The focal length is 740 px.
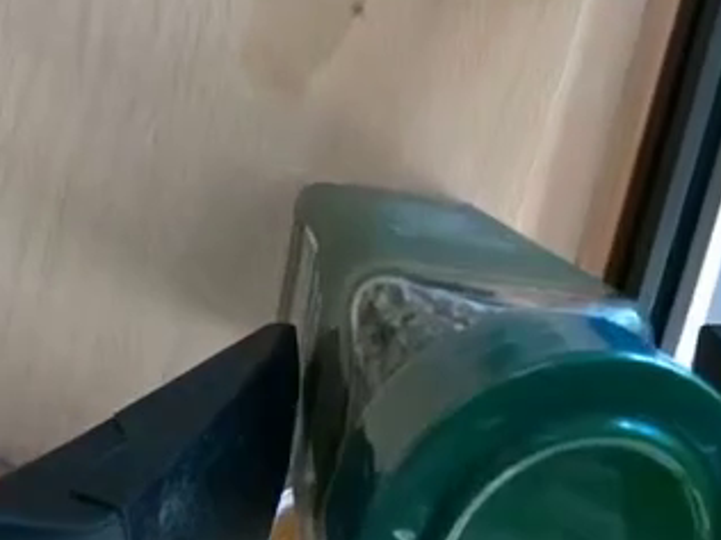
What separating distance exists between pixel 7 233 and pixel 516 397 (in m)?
0.127

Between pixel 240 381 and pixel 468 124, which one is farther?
pixel 468 124

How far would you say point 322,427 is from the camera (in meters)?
0.092

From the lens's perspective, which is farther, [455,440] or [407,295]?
[407,295]

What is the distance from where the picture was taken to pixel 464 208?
0.161 m

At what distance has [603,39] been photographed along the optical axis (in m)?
0.166

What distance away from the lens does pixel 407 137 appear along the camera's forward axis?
16.5 centimetres

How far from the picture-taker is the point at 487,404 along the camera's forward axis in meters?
0.065

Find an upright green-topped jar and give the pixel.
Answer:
(532,497)

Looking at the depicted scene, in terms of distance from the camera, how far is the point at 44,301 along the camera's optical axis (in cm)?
16.2

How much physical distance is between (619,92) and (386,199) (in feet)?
0.300

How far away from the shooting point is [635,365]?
0.067 meters

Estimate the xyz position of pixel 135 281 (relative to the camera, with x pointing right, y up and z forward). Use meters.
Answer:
(-0.048, -0.002, 0.164)

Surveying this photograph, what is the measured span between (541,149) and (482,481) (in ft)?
0.393

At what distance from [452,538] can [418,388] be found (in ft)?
0.046

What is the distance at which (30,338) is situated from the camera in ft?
0.537

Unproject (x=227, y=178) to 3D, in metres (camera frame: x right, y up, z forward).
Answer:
(-0.028, 0.020, 0.161)

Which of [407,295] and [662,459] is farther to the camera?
[407,295]
